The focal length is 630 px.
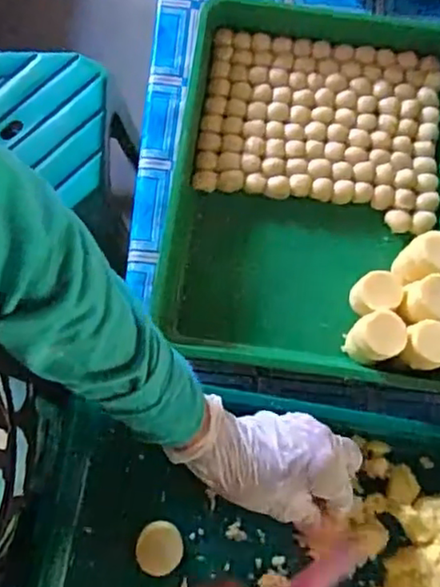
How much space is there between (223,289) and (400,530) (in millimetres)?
251

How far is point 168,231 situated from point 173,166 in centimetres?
7.0

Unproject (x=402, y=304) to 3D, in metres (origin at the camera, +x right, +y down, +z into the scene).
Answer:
(0.155, 0.007, 0.535)

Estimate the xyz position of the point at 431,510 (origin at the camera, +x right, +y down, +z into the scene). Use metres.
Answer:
(0.170, 0.171, 0.525)

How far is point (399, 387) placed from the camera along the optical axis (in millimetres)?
560

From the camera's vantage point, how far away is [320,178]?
58.6cm

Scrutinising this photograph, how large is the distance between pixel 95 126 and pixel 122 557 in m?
0.649

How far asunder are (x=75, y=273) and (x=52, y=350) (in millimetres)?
55

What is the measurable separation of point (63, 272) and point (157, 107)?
1.035 ft

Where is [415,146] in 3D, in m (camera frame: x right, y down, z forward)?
(0.190, -0.146, 0.600)

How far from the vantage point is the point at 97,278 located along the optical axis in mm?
382

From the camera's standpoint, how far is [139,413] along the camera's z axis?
0.418m

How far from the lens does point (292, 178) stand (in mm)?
587

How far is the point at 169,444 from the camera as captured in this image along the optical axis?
447 mm

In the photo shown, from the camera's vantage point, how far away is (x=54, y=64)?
0.926 metres

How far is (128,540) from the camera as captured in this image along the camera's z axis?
0.527 metres

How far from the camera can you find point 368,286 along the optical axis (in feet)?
1.785

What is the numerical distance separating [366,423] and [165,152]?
31.0 cm
